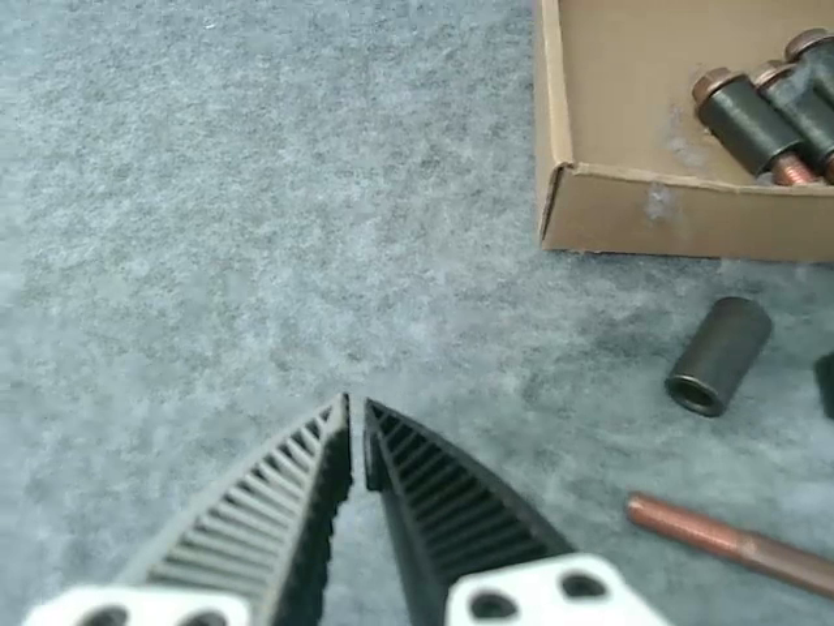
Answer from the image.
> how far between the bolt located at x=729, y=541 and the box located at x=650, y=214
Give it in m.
About 0.089 meters
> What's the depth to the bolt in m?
About 0.147 meters
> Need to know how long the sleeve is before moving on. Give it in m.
About 0.037 meters
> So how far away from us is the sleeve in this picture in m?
About 0.163 meters
